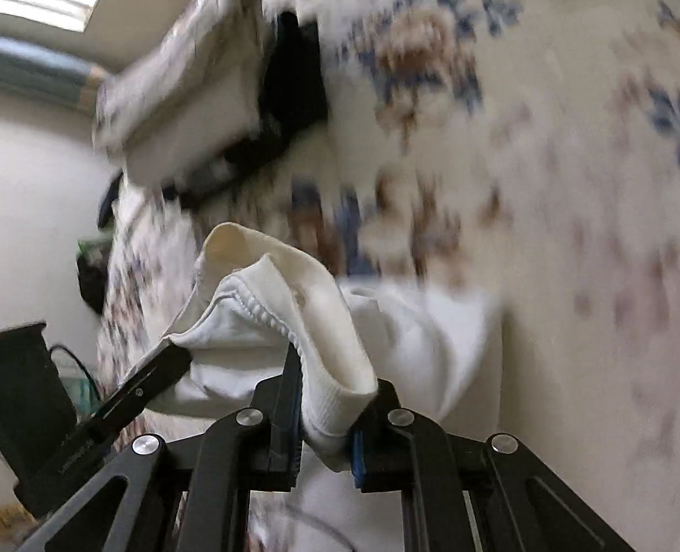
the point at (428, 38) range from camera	25.4 cm
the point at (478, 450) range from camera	7.5 cm
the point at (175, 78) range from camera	27.9 cm
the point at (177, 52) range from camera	27.2 cm
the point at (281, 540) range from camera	27.6 cm
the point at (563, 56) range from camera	17.4 cm
